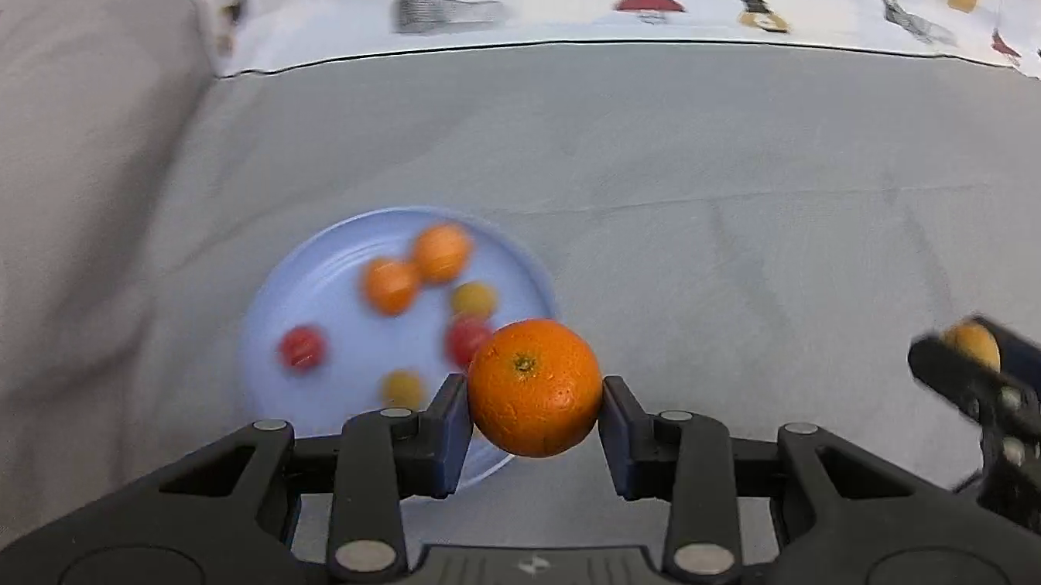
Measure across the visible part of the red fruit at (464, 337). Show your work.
Real span ≈ 3.2 cm
Edges: (449, 359), (479, 316)
Span in the image = √((479 − 449)² + (359 − 316)²) = 52 px
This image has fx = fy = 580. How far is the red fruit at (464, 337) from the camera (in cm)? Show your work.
Depth = focal length × real span ÷ span in the image = 580 × 3.2 ÷ 52 = 35.7 cm
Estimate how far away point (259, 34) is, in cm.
53.3
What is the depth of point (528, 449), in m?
0.132
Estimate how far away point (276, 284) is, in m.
0.349
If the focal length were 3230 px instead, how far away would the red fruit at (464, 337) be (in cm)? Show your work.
Depth = focal length × real span ÷ span in the image = 3230 × 3.2 ÷ 52 = 198.8 cm
